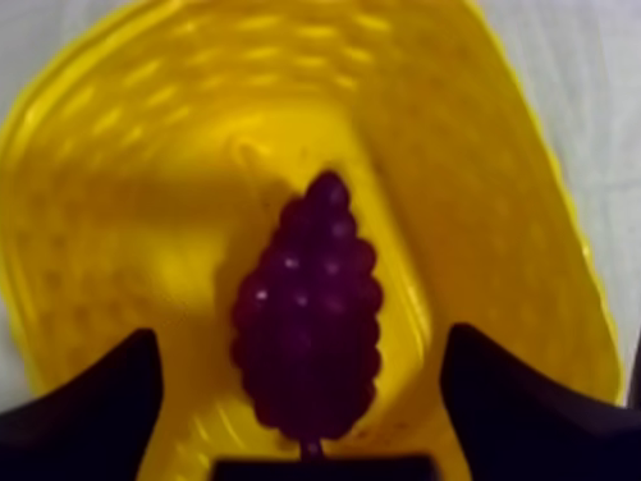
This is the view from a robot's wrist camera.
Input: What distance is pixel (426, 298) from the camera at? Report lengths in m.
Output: 0.256 metres.
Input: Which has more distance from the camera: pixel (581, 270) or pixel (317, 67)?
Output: Pixel (317, 67).
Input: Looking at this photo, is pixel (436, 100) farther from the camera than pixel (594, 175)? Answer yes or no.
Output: No.
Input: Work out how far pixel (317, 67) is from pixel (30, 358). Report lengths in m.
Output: 0.181 metres.
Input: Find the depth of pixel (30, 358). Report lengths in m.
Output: 0.143 metres.
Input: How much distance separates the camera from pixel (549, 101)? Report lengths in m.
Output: 0.269 metres.
